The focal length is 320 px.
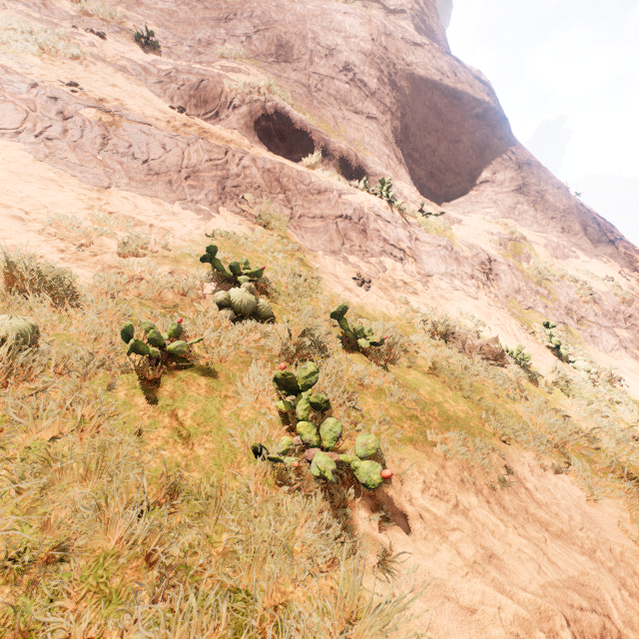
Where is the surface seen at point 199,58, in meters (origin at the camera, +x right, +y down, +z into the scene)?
(-3.75, -8.13, 9.95)

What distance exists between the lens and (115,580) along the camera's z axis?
47.2 inches

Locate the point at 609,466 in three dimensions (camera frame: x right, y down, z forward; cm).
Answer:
(307, 156, 338)

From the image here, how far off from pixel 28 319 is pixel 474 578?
124 inches

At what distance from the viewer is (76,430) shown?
63.2 inches

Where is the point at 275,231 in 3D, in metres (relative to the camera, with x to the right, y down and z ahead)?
(-0.82, -1.63, 5.89)

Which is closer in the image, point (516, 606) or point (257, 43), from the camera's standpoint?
point (516, 606)

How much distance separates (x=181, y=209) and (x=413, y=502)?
17.4 feet

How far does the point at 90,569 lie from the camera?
119 centimetres

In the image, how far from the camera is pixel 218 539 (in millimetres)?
1452

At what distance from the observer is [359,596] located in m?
1.44

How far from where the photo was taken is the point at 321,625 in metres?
1.25

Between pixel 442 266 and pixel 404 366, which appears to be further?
pixel 442 266

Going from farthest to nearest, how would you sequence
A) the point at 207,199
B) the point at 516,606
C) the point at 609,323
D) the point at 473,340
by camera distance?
the point at 609,323
the point at 207,199
the point at 473,340
the point at 516,606

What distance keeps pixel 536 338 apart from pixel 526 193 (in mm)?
12363

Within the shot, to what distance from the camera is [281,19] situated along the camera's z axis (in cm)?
1230

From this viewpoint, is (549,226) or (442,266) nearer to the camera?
(442,266)

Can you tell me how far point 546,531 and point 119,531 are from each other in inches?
107

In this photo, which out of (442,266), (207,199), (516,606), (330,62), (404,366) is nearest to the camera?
(516,606)

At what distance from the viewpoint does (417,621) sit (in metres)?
1.45

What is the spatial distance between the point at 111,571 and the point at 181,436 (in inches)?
28.0

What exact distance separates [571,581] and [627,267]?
67.6 feet

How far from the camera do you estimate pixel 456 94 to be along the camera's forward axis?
51.9 feet
